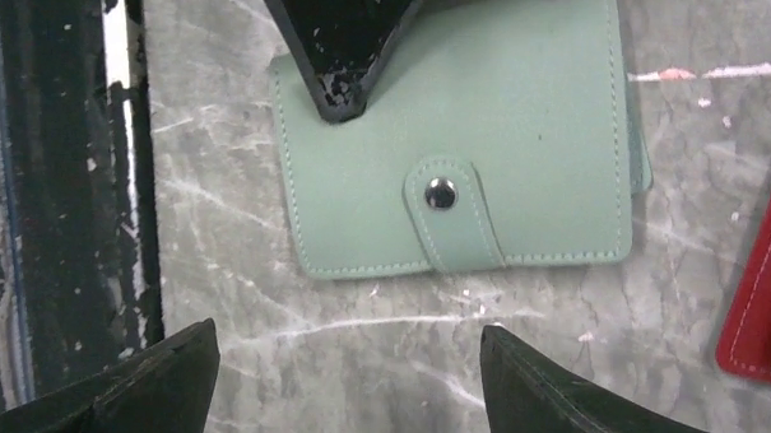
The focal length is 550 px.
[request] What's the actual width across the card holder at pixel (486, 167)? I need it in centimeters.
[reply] 10.7
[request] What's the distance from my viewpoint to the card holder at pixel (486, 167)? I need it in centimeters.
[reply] 16.3
